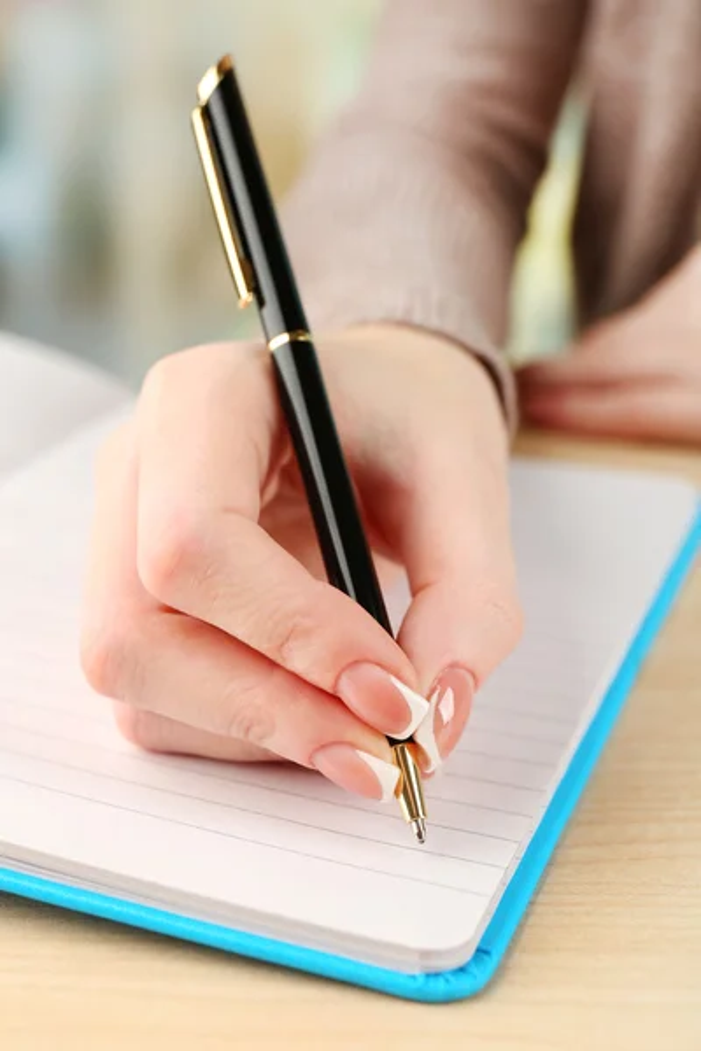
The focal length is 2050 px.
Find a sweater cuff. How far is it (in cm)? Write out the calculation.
Location: (416, 316)
Opposite edges: (302, 289), (512, 373)
Apparent span = √((512 − 302)² + (373 − 289)²) = 226 px
Physical span ≈ 4.7 cm
Depth = focal length × physical span ÷ apparent span = 2050 × 4.7 ÷ 226 = 42.6 cm
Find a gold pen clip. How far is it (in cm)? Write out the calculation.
Location: (223, 212)
Opposite edges: (195, 109), (247, 305)
Apparent span = √((247 − 195)² + (305 − 109)²) = 203 px
Physical span ≈ 3.5 cm
Depth = focal length × physical span ÷ apparent span = 2050 × 3.5 ÷ 203 = 35.3 cm
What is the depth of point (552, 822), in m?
0.307
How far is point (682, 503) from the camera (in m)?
0.417
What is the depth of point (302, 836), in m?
0.298
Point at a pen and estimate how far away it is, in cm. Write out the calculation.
Location: (293, 361)
Opposite edges: (209, 72), (424, 839)
Apparent span = √((424 − 209)² + (839 − 72)²) = 797 px
Physical span ≈ 13.3 cm
Depth = focal length × physical span ÷ apparent span = 2050 × 13.3 ÷ 797 = 34.2 cm
